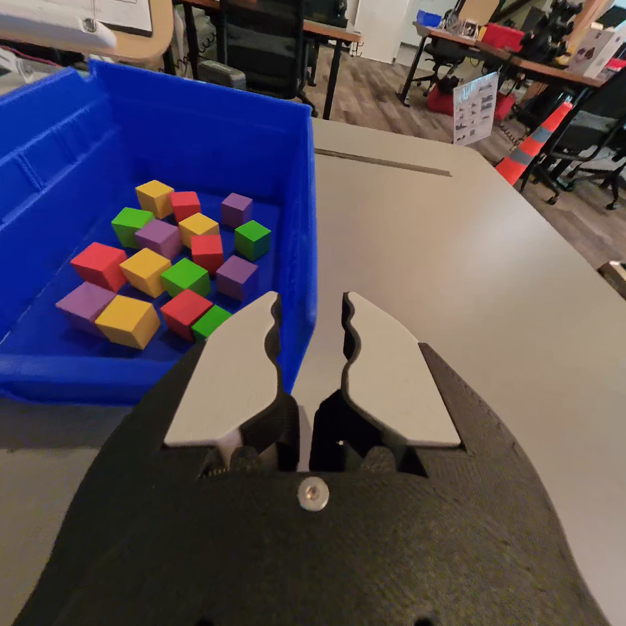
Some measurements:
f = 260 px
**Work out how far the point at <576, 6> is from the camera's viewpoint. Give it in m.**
approx. 1.666 meters

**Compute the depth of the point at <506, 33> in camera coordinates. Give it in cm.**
approx. 200.8 centimeters

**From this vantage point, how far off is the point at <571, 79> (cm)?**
approx. 190.0 centimeters

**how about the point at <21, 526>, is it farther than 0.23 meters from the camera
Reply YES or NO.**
NO

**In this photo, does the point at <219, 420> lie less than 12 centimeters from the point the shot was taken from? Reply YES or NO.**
YES

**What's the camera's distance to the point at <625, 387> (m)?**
approx. 0.255 meters

